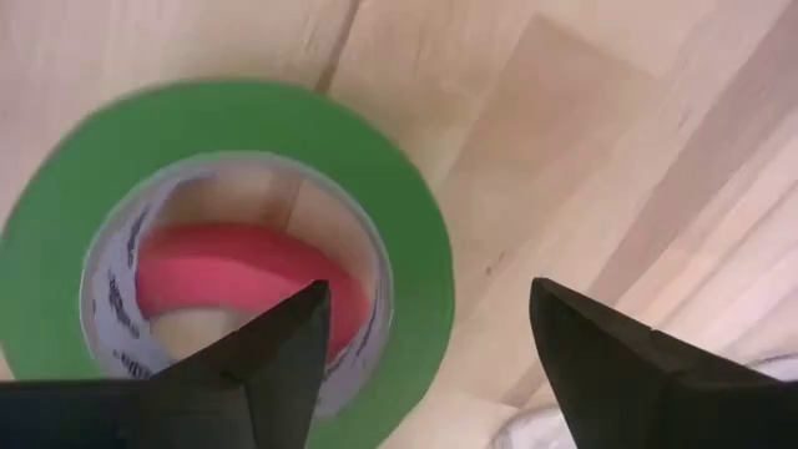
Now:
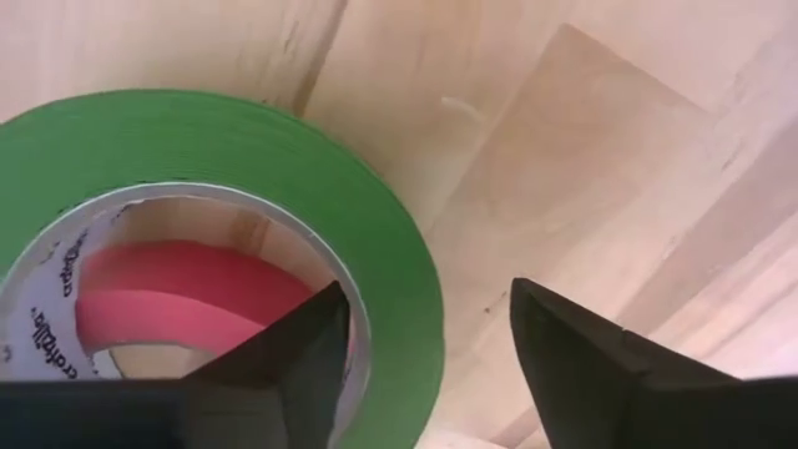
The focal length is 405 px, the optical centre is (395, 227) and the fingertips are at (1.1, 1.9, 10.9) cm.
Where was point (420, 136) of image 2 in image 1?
[425, 114]
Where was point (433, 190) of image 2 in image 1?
[438, 159]
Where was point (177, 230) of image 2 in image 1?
[215, 212]
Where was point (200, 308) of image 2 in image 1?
[241, 274]
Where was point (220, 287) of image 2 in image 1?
[257, 256]
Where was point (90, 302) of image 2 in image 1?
[145, 274]
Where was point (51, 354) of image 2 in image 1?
[120, 314]
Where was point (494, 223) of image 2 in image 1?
[491, 186]
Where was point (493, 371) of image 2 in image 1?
[495, 329]
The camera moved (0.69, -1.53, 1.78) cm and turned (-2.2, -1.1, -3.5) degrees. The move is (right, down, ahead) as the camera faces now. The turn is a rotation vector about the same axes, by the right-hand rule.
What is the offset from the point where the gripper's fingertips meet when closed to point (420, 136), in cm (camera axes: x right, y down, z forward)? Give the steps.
In image 1: (425, 114)
Lens distortion: small
Corrected for the turn = (425, 114) rotated by (2.2, 1.1, 3.5) degrees = (441, 99)
Disparity in y = 99 - 136 = -37 px
Pixels from centre = 99 - 227 = -128 px
Depth = (focal length * move down - pixels from centre * move ahead) / disparity = (405 * (-1.53) - (-128) * 1.78) / (-37) = (-619.65 - (-227.84)) / (-37) = -391.81 / (-37) = 10.6 cm
Right of the camera = (x - centre x) * depth / focal length = (420 - 395) * 10.6 / 405 = 0.7 cm
Down from the camera = (y - centre y) * depth / focal length = (136 - 227) * 10.6 / 405 = -2.4 cm
Offset = (right, down, depth) - fingertips = (0.7, -2.4, 10.6) - (1.1, 1.9, 10.9) = (-0.4, -4.3, -0.3) cm
Between the fingers? no
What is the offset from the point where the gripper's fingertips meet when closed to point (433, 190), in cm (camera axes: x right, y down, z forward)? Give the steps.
In image 1: (438, 159)
Lens distortion: small
Corrected for the turn = (438, 159) rotated by (2.2, 1.1, 3.5) degrees = (451, 146)
Disparity in y = 146 - 190 = -44 px
Pixels from centre = 146 - 227 = -81 px
Depth = (focal length * move down - pixels from centre * move ahead) / disparity = (405 * (-1.53) - (-81) * 1.78) / (-44) = (-619.65 - (-144.18)) / (-44) = -475.47 / (-44) = 10.8 cm
Right of the camera = (x - centre x) * depth / focal length = (433 - 395) * 10.8 / 405 = 1.0 cm
Down from the camera = (y - centre y) * depth / focal length = (190 - 227) * 10.8 / 405 = -1.0 cm
Offset = (right, down, depth) - fingertips = (1.0, -1.0, 10.8) - (1.1, 1.9, 10.9) = (-0.1, -2.9, -0.1) cm
Between the fingers? no
